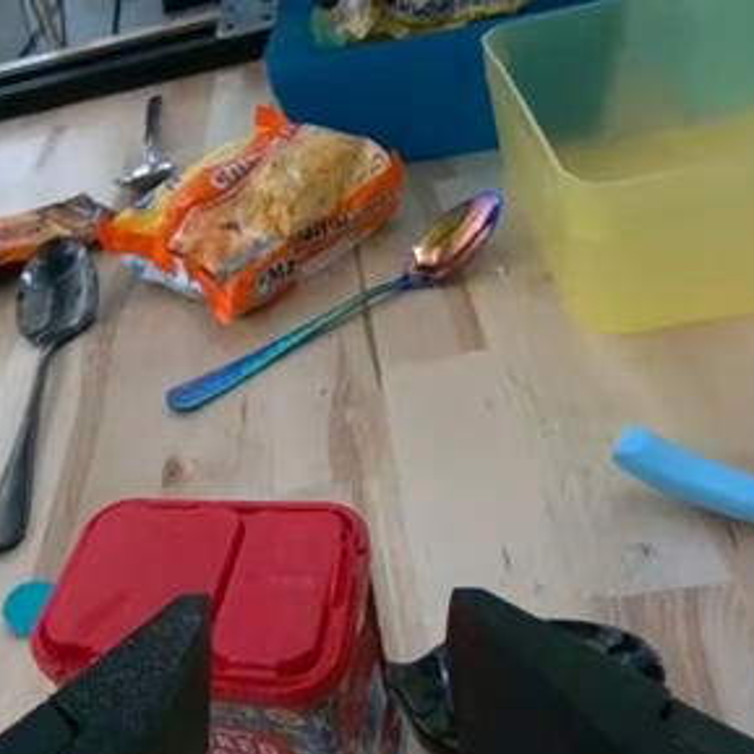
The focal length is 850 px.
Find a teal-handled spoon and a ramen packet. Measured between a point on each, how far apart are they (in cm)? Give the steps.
Teal-handled spoon: at (463, 230), depth ≈ 37.1 cm
Ramen packet: at (288, 194), depth ≈ 38.4 cm
Offset in the image plane ≈ 7.9 cm
Depth offset = 38.4 − 37.1 = 1.3 cm
Total distance = √(offset in the image plane² + depth offset²) = √(7.9² + 1.3²) = 8.0 cm
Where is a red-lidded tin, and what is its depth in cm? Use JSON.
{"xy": [306, 726], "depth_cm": 15.8}
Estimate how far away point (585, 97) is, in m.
0.433
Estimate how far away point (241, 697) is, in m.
0.154
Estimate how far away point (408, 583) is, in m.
0.260
